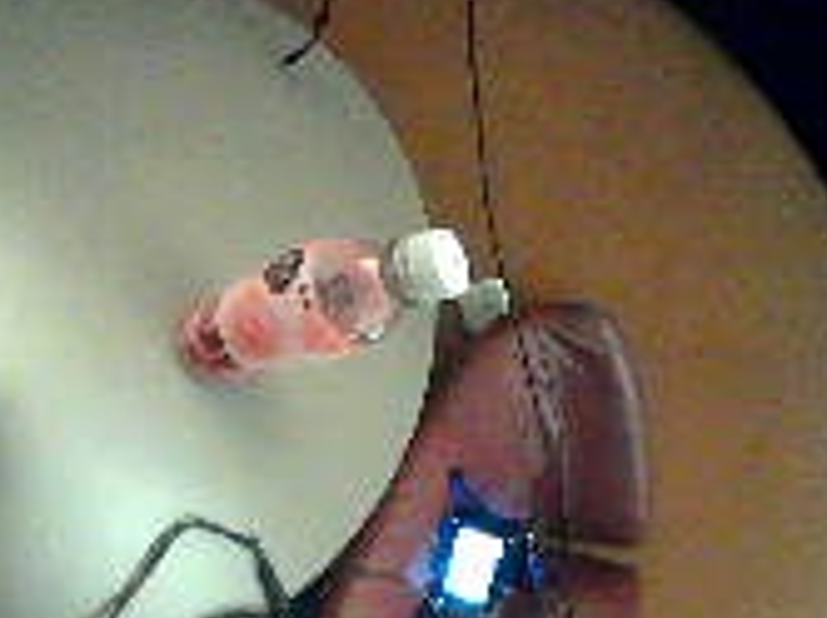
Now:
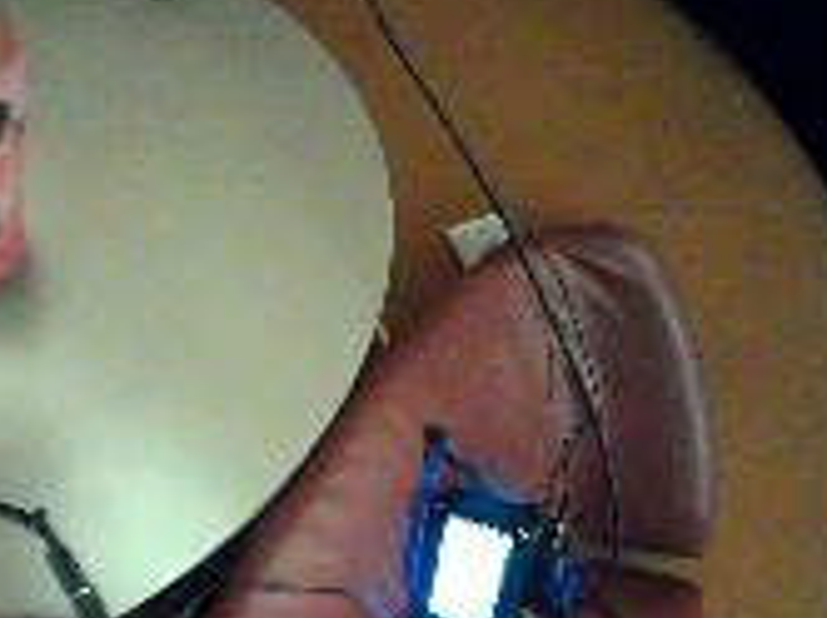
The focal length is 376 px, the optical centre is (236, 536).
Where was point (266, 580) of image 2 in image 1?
[361, 569]
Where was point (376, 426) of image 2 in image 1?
[419, 468]
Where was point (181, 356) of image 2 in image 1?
[326, 432]
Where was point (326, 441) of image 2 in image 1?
[391, 479]
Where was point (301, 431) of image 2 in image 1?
[381, 474]
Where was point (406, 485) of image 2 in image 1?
[436, 506]
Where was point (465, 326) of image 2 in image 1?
[475, 391]
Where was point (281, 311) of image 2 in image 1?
[375, 395]
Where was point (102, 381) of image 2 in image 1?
[286, 450]
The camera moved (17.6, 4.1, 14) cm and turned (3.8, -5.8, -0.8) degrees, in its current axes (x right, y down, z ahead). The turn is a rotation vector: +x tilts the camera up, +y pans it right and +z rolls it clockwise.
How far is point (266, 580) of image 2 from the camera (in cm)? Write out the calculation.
Same point in image 1: (361, 569)
Lens distortion: small
With the camera's turn undone = (361, 569) rotated by (-3.8, 5.8, 0.8) degrees = (406, 598)
Shift in x = 406 - 266 = 140 px
Pixels from centre = 406 - 236 = 170 px
Depth = (focal length · move right - pixels from centre · move ahead) / shift = (376 · 17.6 - 170 · 14) / 140 = (6617.6 - 2380) / 140 = 4237.6 / 140 = 30.3 cm
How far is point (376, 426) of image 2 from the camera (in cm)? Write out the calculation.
Same point in image 1: (419, 468)
Lens distortion: too large to triangulate
Estimated depth ≈ 31.5 cm
